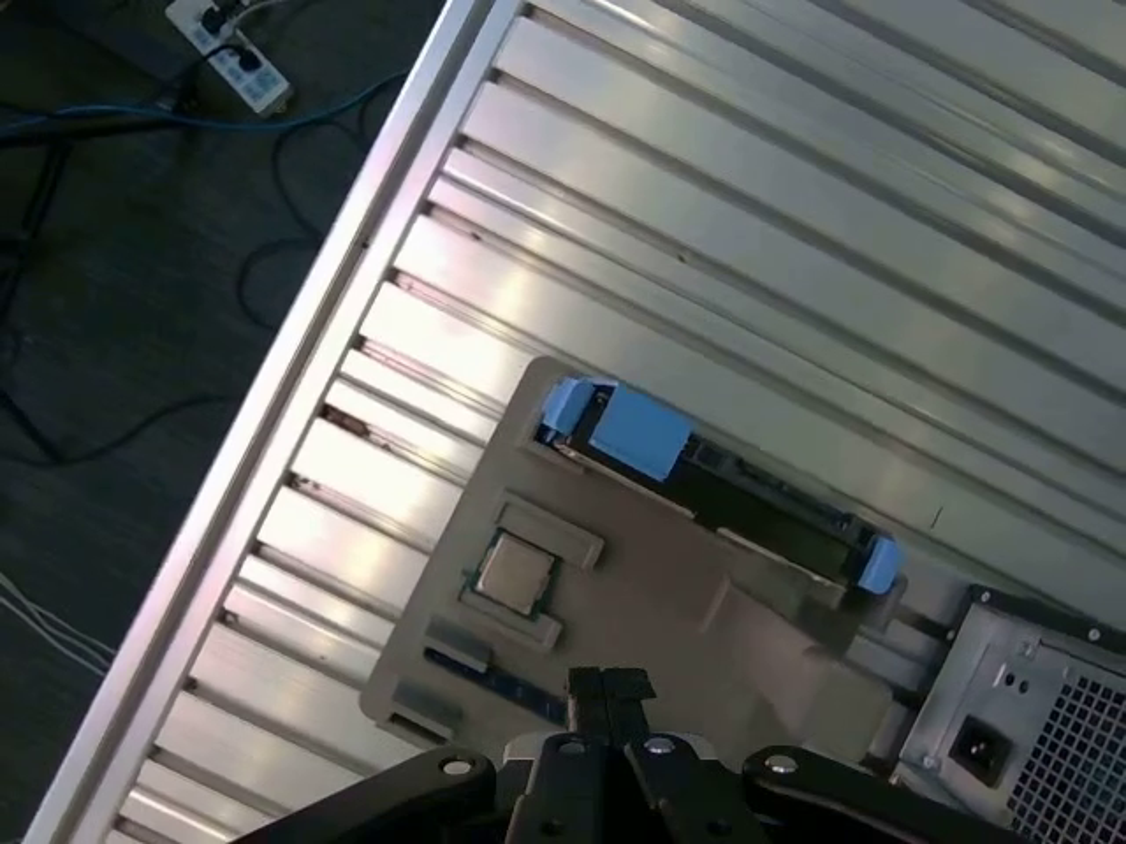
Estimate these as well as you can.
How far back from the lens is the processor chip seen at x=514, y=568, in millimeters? 350 mm
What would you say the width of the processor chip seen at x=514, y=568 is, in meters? 0.03 m
